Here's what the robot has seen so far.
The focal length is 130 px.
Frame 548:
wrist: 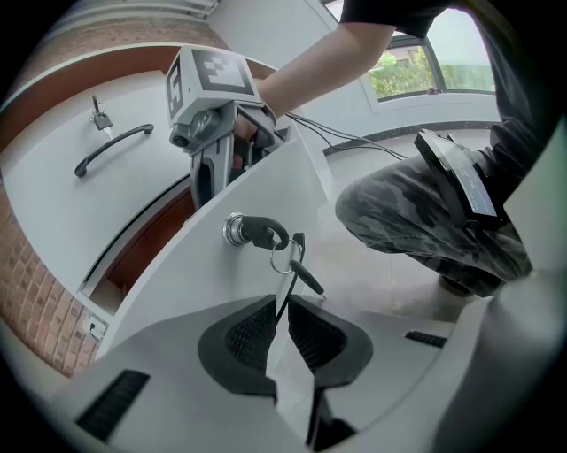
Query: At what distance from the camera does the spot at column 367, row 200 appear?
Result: ~8.2in.
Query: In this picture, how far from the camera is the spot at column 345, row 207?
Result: ~9.9in.
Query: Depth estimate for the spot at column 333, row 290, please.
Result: ~16.4in.
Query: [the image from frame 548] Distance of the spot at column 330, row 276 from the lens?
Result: ~18.1in.
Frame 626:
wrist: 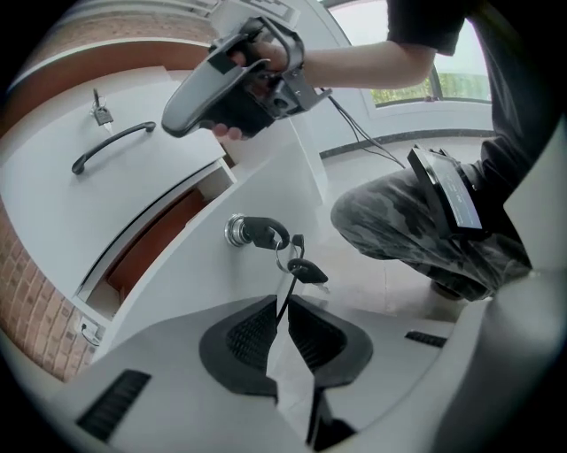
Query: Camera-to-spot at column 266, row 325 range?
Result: ~3.2in.
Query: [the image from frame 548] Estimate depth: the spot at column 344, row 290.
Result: ~15.7in.
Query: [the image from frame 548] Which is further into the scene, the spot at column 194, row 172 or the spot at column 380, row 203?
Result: The spot at column 380, row 203.
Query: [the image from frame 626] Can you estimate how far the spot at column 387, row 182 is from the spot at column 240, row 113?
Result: ~9.2in.
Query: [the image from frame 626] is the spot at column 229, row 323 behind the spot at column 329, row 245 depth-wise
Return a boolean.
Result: False
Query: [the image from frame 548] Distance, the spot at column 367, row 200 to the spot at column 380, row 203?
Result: ~1.0in.
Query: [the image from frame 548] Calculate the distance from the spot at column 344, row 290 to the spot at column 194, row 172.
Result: ~19.2in.
